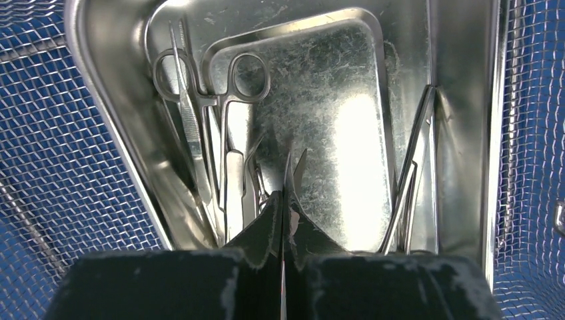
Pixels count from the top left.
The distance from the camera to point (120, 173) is 17.3 centimeters.
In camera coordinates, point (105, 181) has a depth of 17.6 centimeters.
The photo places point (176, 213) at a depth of 14.8 centimeters.
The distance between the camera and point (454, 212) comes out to 17.7 centimeters.
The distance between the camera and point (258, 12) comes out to 14.1 centimeters.
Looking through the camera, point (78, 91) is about 15.5 centimeters away.
